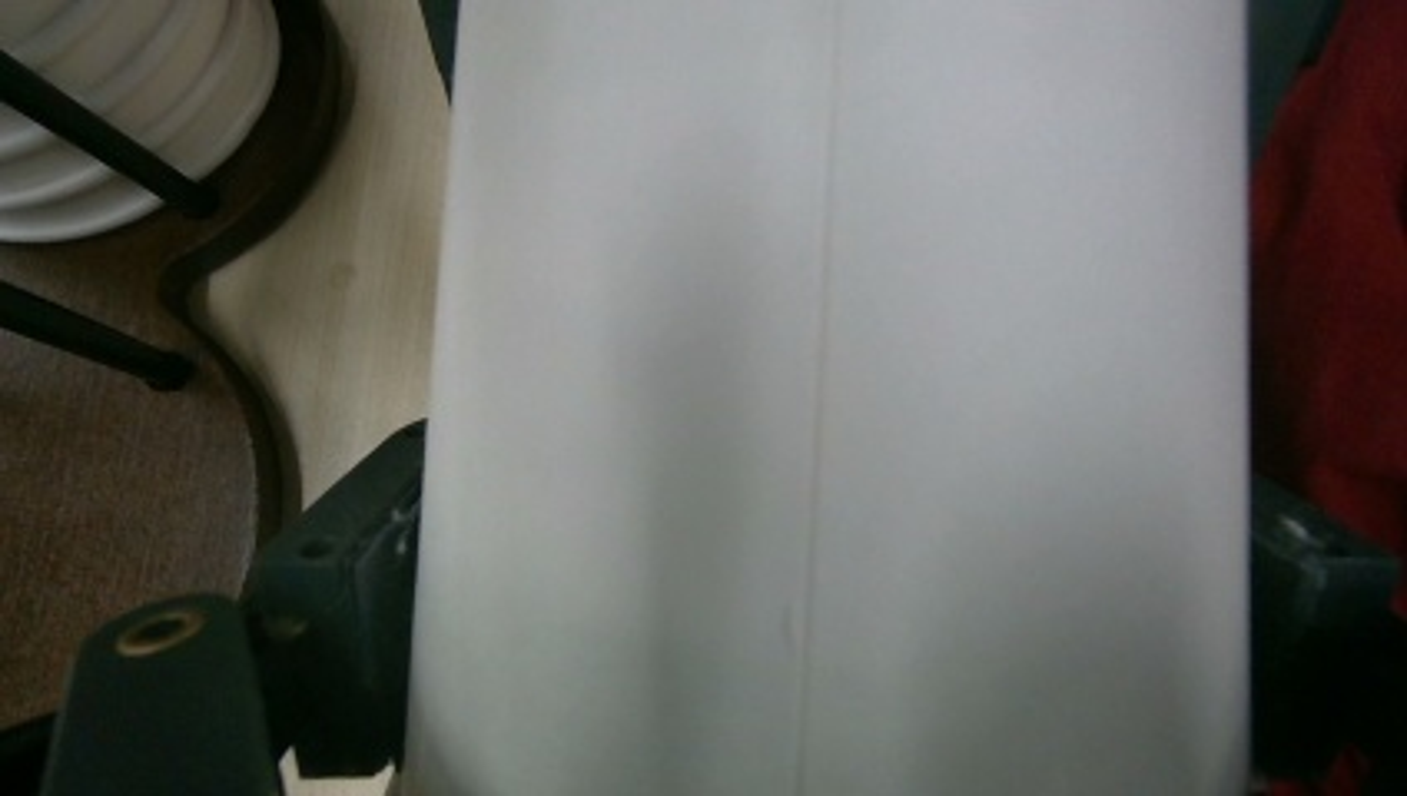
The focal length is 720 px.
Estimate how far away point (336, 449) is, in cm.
15.9
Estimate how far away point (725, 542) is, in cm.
4.9
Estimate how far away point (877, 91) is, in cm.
5.0
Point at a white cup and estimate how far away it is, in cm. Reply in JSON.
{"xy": [831, 396], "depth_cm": 4.8}
